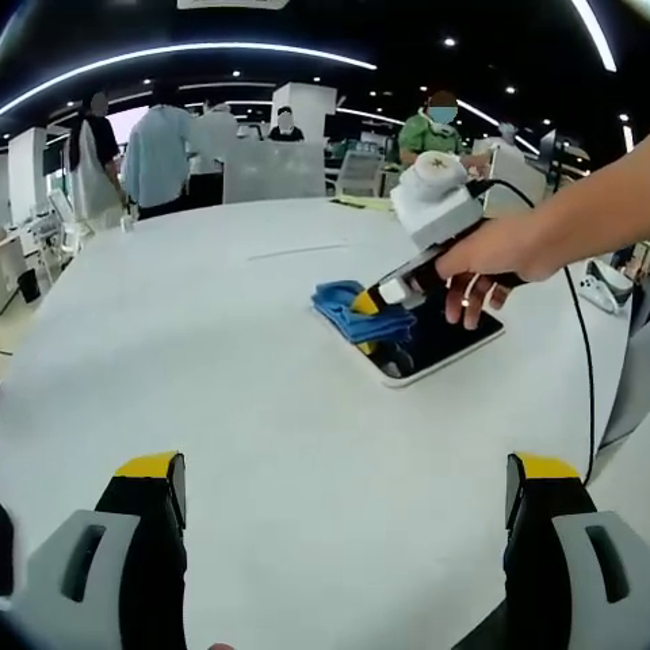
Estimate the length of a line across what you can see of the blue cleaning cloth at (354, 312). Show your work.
Actual span: about 12.3 cm
Endpoints: (315, 291), (404, 340)
Span in pixels = sqrt((404 - 315)^2 + (340 - 291)^2) = 102 px
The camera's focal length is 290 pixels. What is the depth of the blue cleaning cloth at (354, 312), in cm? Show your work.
Depth = focal length * actual span / span in pixels = 290 * 12.3 / 102 = 35.0 cm
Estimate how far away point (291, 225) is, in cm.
70.9
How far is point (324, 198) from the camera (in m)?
1.111
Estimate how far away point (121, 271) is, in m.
0.448
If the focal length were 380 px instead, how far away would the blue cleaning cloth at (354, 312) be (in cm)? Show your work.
Depth = focal length * actual span / span in pixels = 380 * 12.3 / 102 = 45.8 cm
